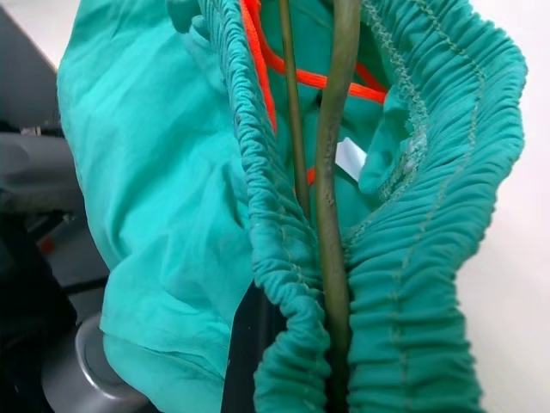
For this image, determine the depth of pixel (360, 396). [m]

0.061

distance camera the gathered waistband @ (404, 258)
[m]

0.067

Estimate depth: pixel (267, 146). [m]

0.076

